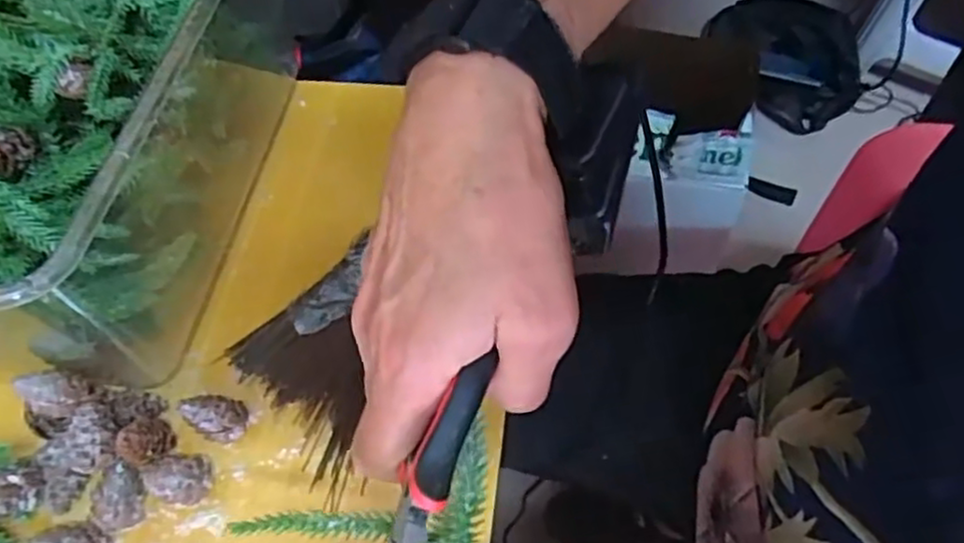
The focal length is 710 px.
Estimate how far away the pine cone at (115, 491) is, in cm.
34.6
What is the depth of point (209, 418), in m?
0.355
